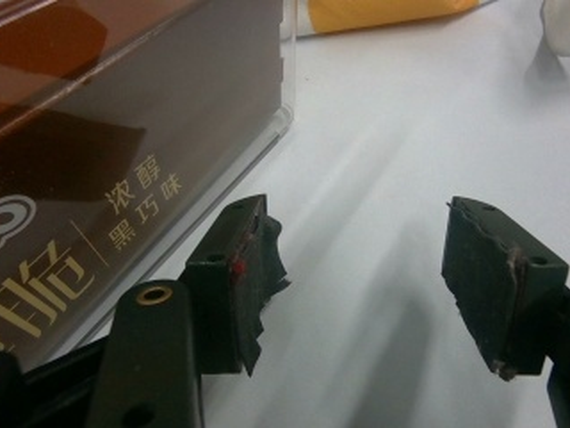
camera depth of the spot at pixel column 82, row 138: 8.0 cm
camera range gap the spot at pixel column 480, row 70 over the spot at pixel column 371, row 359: 7.1 cm
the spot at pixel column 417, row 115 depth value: 15.9 cm
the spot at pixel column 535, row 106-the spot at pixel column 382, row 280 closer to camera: the spot at pixel column 382, row 280
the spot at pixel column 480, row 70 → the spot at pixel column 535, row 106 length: 3.1 cm
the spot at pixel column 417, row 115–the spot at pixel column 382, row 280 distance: 7.9 cm
